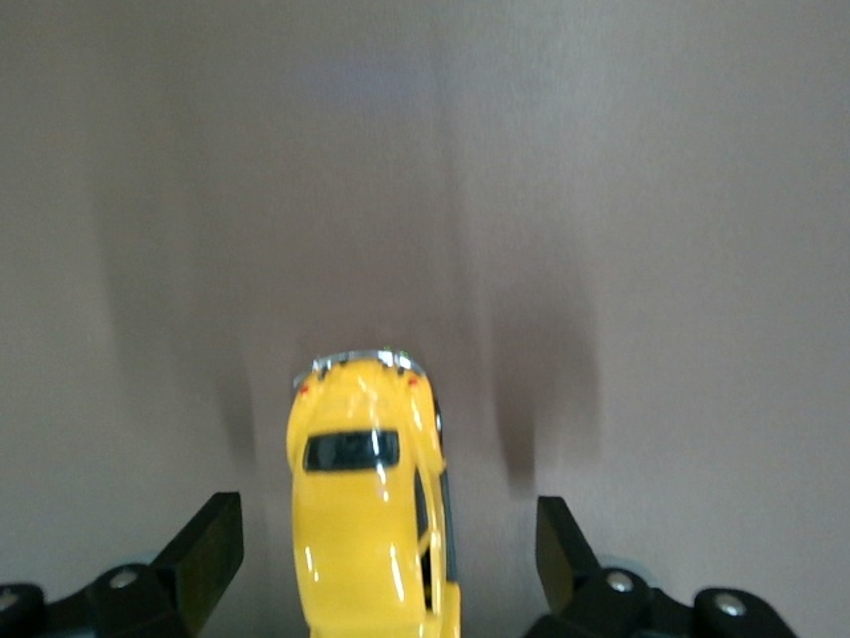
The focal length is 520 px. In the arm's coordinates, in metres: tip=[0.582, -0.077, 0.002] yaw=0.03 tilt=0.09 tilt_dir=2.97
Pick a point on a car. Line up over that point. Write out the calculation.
Car: pixel (365, 513)
Where the gripper would land: (394, 508)
Error right in the image ~ -0.003 m
Error up in the image ~ 0.013 m
Image right, in the arm's axes = (cos(yaw), sin(yaw)) = (cos(0.03), sin(0.03)) = (1.000, 0.030)
Image up, in the arm's axes = (-sin(yaw), cos(yaw)) = (-0.030, 1.000)
Move = error right * image right + error up * image up = -0.003 * (1.000, 0.030) + 0.013 * (-0.030, 1.000) = (-0.003, 0.013) m
Goal = tip + move = (0.582, -0.077) + (-0.003, 0.013) = (0.579, -0.064) m
Length of the move = sqrt((-0.003)**2 + 0.013**2) = 0.013 m
Lined up already (within 0.02 m)? 0.013 < 0.02, so yes
